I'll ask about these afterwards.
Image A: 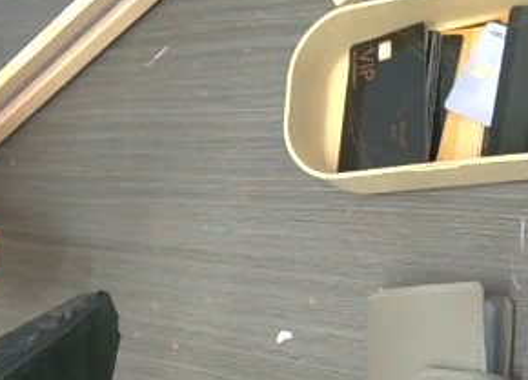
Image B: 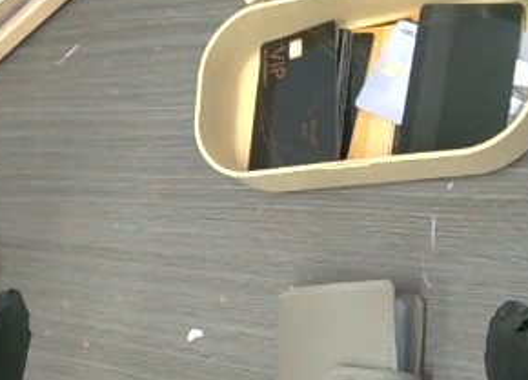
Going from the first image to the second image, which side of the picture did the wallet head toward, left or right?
Left.
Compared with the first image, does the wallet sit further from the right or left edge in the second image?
Right.
